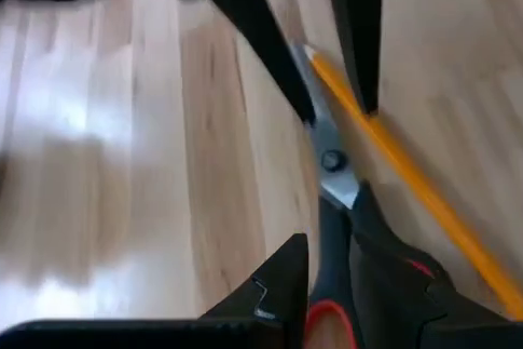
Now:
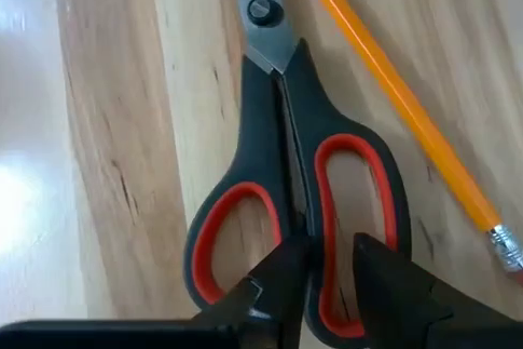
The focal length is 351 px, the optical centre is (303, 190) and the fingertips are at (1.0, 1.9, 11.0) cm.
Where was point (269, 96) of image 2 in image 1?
[339, 225]
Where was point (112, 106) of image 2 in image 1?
[222, 231]
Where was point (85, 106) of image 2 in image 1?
[203, 231]
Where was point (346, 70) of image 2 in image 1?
[401, 200]
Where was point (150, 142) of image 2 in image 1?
[249, 263]
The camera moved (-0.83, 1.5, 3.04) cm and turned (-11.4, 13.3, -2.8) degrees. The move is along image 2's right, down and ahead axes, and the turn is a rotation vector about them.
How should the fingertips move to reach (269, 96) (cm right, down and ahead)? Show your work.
In image 1: (339, 225)
Lens distortion: small
Corrected for the turn = (339, 225) rotated by (11.4, -13.3, 2.8) degrees = (257, 154)
Disparity in y = 154 - 96 = 58 px
Pixels from centre = 154 - 190 = -36 px
Depth = (focal length * move down - pixels from centre * move ahead) / disparity = (351 * 1.5 - (-36) * 3.04) / 58 = (526.5 - (-109.44)) / 58 = 635.94 / 58 = 11.0 cm
Right of the camera = (x - centre x) * depth / focal length = (269 - 303) * 11.0 / 351 = -1.1 cm
Down from the camera = (y - centre y) * depth / focal length = (96 - 190) * 11.0 / 351 = -2.9 cm
From the fingertips = (right, down, depth) - fingertips = (-1.1, -2.9, 11.0) - (1.0, 1.9, 11.0) = (-2.1, -4.8, 0.0) cm
Between the fingers? no
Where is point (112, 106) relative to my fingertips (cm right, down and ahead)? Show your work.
In image 1: (222, 231)
Lens distortion: small
Corrected for the turn = (222, 231) rotated by (11.4, -13.3, 2.8) degrees = (129, 155)
Disparity in y = 155 - 106 = 49 px
Pixels from centre = 155 - 190 = -35 px
Depth = (focal length * move down - pixels from centre * move ahead) / disparity = (351 * 1.5 - (-35) * 3.04) / 49 = (526.5 - (-106.4)) / 49 = 632.9 / 49 = 12.9 cm
Right of the camera = (x - centre x) * depth / focal length = (112 - 303) * 12.9 / 351 = -7.0 cm
Down from the camera = (y - centre y) * depth / focal length = (106 - 190) * 12.9 / 351 = -3.1 cm
From the fingertips = (right, down, depth) - fingertips = (-7.0, -3.1, 12.9) - (1.0, 1.9, 11.0) = (-8.0, -5.0, 1.9) cm
Between the fingers? no
